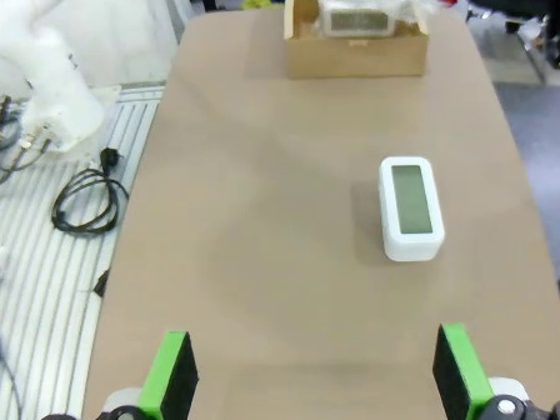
> how far is it the surface at column 293, row 396 to the surface at column 131, row 40
No need to be exact. Spell it out.
one hundred eighty-eight centimetres
> how far is it the surface at column 94, row 23 to the surface at column 206, row 106
No need to be exact. Spell it out.
one hundred forty-three centimetres
> how far is it the surface at column 399, row 1 to the surface at column 184, row 124
No need to be exact. Spell it out.
fifty-four centimetres
> What's the camera's distance to the surface at column 206, row 106? No need to be exact. Spell it out.
seventy-six centimetres
